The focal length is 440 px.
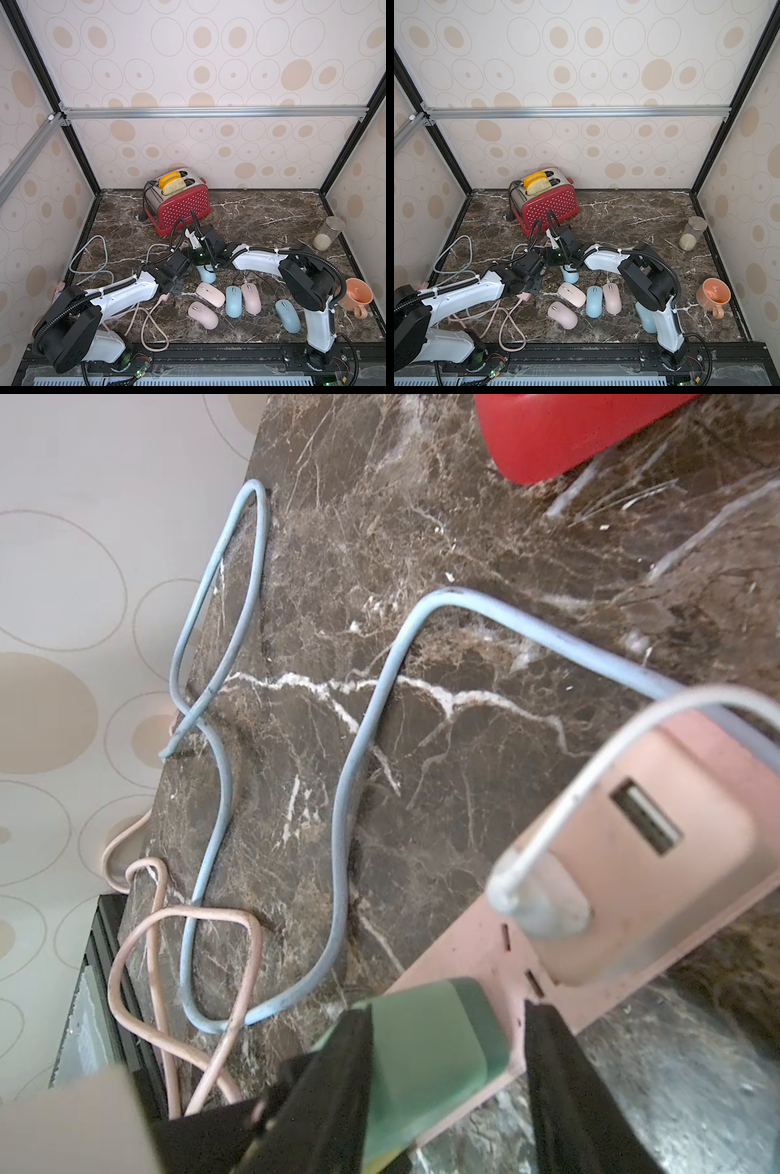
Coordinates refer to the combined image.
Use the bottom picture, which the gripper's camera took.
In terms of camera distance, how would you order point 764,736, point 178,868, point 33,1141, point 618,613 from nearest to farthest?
1. point 33,1141
2. point 764,736
3. point 618,613
4. point 178,868

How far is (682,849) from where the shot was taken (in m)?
0.061

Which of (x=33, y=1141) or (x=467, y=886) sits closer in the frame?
(x=33, y=1141)

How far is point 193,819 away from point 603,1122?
379mm

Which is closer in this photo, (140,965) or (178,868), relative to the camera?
(178,868)

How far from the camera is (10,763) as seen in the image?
456 mm

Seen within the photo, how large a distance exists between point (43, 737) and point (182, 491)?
25.4 centimetres

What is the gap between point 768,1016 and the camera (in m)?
0.101

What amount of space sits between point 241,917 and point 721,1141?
26.4cm

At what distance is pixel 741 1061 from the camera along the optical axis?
0.104 meters

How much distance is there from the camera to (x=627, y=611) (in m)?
0.139

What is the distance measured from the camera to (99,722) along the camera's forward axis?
18.88 inches

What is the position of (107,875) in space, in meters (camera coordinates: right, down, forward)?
(-0.307, 0.094, 0.533)

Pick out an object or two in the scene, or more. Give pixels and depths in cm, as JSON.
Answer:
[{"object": "pink power strip", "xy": [456, 954], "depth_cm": 13.9}]

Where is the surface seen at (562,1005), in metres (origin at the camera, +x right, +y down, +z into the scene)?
(0.048, 0.056, 0.115)

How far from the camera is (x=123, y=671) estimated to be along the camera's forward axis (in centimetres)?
47.4

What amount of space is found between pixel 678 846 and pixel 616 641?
103 mm

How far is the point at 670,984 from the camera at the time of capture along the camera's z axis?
0.387 ft
